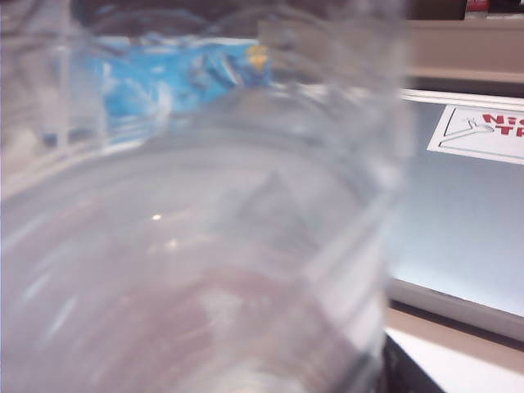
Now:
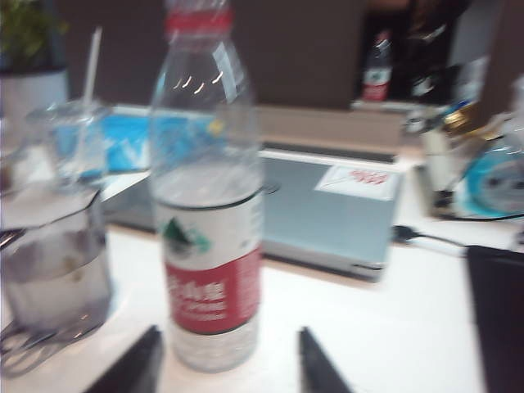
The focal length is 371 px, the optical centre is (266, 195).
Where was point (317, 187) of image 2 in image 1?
[430, 146]
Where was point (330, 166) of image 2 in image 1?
[443, 106]
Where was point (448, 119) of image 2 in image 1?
out of view
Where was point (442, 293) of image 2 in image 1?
out of view
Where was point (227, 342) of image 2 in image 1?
out of view
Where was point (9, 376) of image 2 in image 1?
out of view
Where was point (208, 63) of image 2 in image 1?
out of view
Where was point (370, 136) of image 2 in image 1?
[494, 56]
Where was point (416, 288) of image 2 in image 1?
out of view
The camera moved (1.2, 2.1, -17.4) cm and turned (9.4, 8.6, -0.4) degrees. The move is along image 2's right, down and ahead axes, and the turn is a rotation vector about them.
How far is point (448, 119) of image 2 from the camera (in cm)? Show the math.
Same point in image 1: out of view, so can't triangulate
Estimated depth ≈ 69.6 cm
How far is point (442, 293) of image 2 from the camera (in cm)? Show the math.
Same point in image 1: out of view, so can't triangulate
Estimated depth ≈ 32.1 cm
